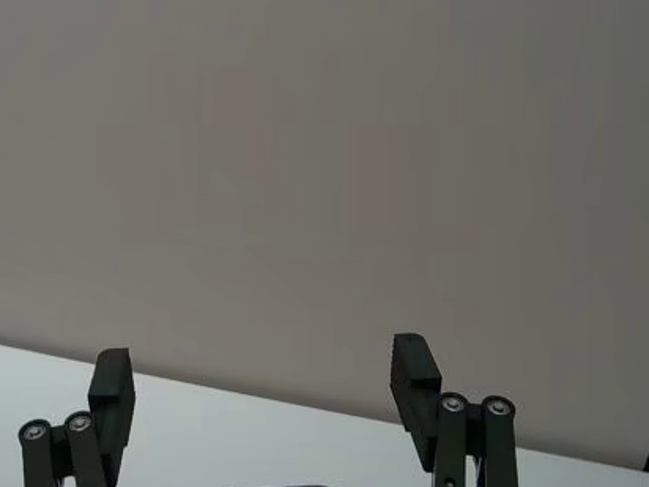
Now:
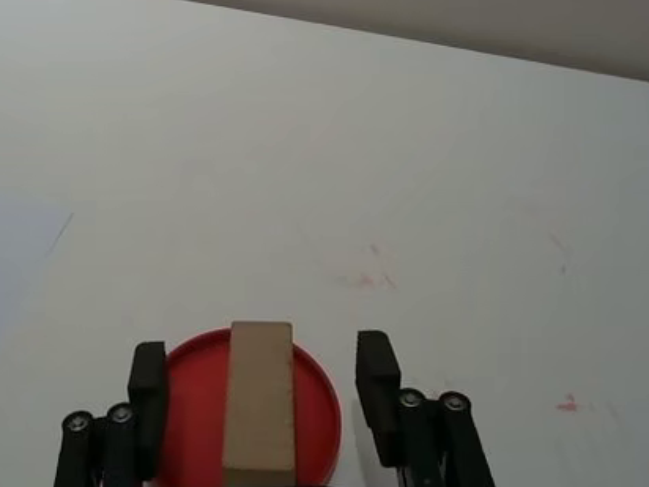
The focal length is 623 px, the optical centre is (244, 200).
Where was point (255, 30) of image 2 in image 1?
[293, 424]
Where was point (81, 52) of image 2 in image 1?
[149, 452]
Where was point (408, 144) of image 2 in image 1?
out of view
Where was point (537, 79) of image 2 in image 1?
[536, 470]
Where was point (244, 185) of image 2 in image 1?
out of view
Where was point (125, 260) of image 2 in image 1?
out of view
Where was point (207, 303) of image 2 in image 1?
out of view
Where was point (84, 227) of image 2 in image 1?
out of view
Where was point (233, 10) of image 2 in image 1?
[273, 402]
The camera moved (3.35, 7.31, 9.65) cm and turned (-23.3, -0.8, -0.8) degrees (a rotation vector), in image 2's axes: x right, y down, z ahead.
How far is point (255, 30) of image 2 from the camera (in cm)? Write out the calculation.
Match in image 1: (293, 424)
Lens distortion: small
With the camera's turn undone = (293, 424) rotated by (23.3, 0.8, 0.8) degrees = (298, 162)
Parallax in y = 162 - 30 = 132 px
Pixels from centre = 162 - 200 = -38 px
Depth = (focal length · move down - pixels from centre · move ahead) / parallax = (623 · 7.31 - (-38) · 9.65) / 132 = (4554.13 - (-366.7)) / 132 = 4920.83 / 132 = 37.3 cm
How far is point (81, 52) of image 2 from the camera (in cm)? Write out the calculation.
Match in image 1: (149, 452)
Lens distortion: small
With the camera's turn undone = (149, 452) rotated by (23.3, 0.8, 0.8) degrees = (163, 185)
Parallax in y = 185 - 52 = 133 px
Pixels from centre = 185 - 200 = -15 px
Depth = (focal length · move down - pixels from centre · move ahead) / parallax = (623 · 7.31 - (-15) · 9.65) / 133 = (4554.13 - (-144.75)) / 133 = 4698.88 / 133 = 35.3 cm
